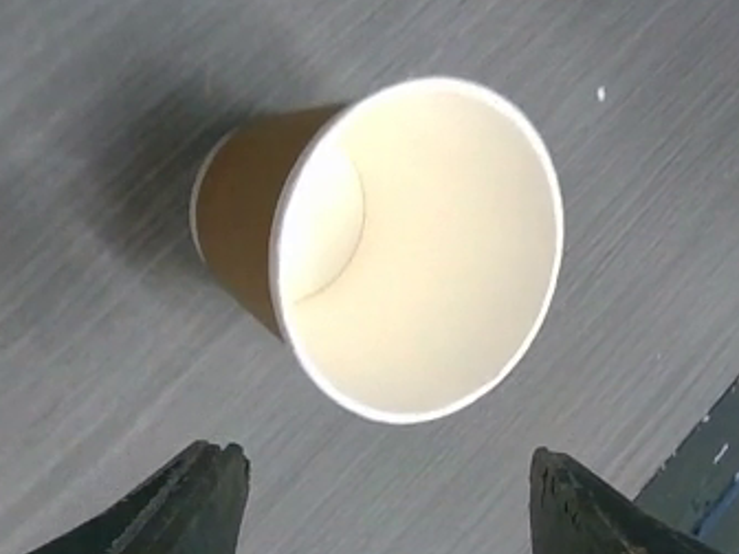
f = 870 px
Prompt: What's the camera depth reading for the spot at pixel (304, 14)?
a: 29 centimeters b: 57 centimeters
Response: a: 29 centimeters

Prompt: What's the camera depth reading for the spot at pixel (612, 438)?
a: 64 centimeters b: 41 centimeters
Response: b: 41 centimeters

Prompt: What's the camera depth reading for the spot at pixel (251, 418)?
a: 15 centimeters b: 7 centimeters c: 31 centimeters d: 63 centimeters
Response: c: 31 centimeters

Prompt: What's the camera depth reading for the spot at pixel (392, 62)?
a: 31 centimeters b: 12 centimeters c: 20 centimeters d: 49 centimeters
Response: a: 31 centimeters

